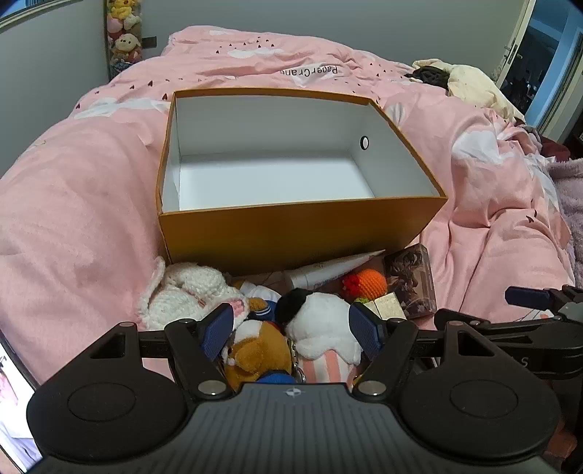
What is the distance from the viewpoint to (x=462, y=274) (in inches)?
12.06

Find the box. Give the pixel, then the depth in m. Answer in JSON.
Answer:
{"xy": [292, 233], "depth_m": 0.245}

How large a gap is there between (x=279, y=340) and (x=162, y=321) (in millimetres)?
92

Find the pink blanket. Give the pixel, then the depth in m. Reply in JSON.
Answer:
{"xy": [73, 219], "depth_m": 0.152}

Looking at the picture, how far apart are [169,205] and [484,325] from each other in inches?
11.01

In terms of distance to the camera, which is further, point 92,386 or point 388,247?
point 388,247

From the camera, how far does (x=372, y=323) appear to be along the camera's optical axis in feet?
0.339

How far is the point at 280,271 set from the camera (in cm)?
30.0

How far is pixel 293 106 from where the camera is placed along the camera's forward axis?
0.353 m

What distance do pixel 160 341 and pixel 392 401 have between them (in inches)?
3.08

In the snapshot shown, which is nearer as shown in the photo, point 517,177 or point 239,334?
point 239,334

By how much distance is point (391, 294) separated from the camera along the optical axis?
0.268 m

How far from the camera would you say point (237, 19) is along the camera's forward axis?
1373 mm

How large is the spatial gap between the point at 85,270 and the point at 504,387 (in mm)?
218

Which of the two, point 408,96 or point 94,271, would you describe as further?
point 408,96

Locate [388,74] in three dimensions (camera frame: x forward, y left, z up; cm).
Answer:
(81.9, -34.9, 62.3)

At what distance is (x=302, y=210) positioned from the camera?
0.221 meters

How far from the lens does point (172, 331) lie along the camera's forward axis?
8.7 cm

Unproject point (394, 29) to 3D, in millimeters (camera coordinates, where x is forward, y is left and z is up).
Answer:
(1470, -757, 1608)
